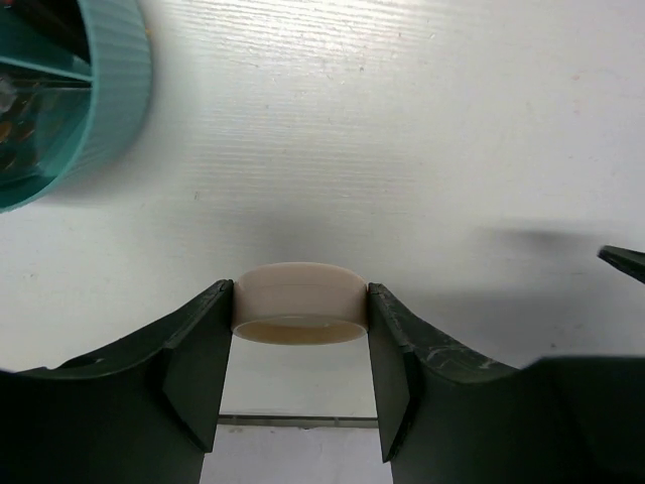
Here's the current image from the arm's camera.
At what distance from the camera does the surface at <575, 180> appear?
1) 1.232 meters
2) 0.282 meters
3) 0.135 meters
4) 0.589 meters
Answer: 2)
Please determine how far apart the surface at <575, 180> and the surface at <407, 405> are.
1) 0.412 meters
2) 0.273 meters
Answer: 2)
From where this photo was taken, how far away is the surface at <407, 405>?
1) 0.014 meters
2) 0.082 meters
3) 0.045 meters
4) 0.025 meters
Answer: 2)
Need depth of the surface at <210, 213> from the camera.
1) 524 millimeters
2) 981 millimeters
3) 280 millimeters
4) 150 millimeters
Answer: 3)
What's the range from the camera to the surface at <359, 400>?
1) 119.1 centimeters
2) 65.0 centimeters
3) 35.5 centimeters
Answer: 3)
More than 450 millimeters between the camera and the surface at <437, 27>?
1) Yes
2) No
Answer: 2)
